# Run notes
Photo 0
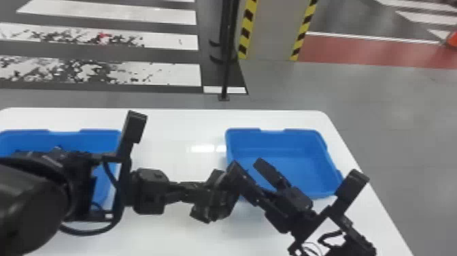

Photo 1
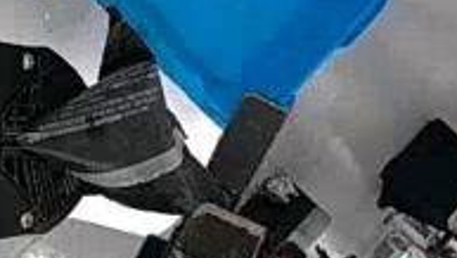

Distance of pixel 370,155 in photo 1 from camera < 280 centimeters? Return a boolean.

false

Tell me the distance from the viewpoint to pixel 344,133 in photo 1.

347 centimeters

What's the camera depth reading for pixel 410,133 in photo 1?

462 centimeters

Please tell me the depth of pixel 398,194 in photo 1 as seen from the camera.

475 centimeters

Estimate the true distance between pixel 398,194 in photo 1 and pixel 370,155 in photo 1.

83 centimeters

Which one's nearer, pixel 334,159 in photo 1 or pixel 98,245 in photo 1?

pixel 98,245 in photo 1

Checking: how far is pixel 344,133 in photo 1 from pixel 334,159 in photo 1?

27 centimeters

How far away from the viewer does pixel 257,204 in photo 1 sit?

284 centimeters

